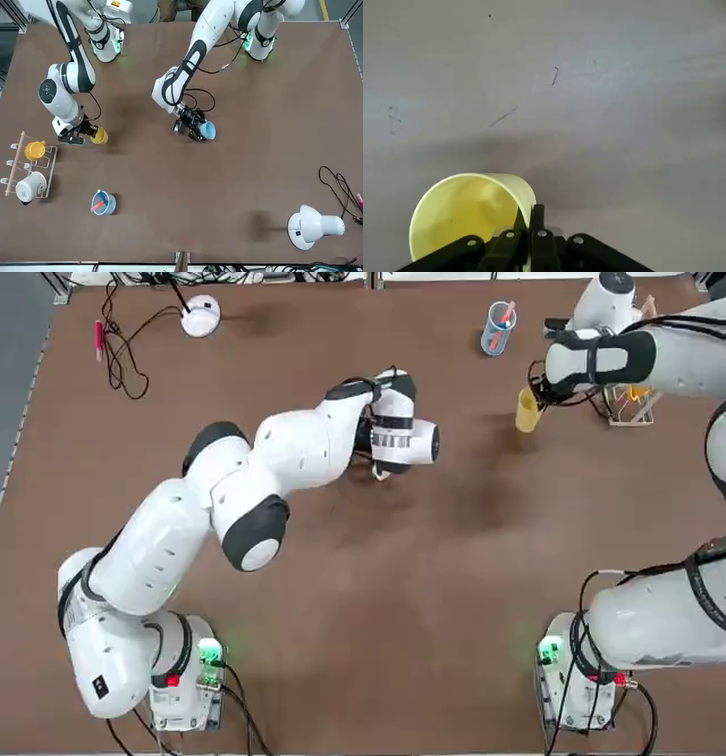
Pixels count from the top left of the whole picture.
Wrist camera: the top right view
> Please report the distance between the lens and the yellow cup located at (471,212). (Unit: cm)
18.9 cm.
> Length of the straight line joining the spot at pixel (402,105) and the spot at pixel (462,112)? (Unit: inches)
2.8 in.
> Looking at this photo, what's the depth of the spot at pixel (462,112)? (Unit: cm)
25.2 cm.
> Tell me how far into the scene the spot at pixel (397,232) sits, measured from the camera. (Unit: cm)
27.1 cm.
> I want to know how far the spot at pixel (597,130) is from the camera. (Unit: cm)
25.2 cm.
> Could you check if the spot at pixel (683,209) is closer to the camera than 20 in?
Yes.
